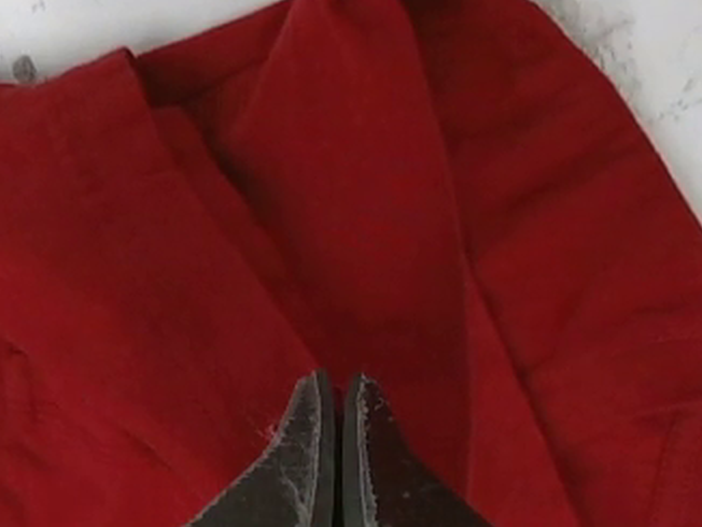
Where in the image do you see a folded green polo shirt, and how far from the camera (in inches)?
Not in the image.

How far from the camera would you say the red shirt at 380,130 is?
Roughly 8.8 in.

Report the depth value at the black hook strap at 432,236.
No black hook strap in view.

